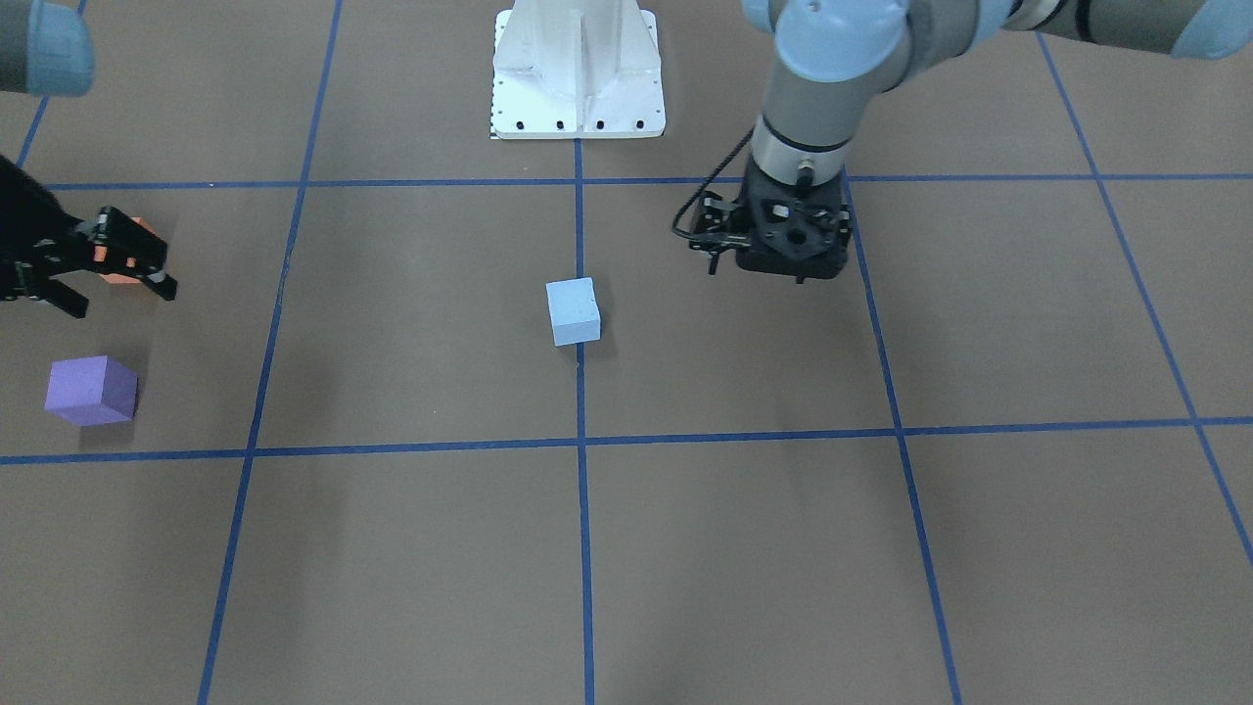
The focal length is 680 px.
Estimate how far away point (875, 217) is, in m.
1.00
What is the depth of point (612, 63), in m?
1.03
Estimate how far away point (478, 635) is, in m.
0.74
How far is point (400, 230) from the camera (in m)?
0.95
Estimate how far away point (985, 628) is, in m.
0.76
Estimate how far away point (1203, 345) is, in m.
0.93
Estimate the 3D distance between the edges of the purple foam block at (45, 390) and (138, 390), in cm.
8.6
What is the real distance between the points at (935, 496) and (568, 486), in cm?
44.5
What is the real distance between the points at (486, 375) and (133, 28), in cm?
83.9
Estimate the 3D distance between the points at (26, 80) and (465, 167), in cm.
52.5
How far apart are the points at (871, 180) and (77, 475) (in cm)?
110.7
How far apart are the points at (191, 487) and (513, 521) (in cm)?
37.6
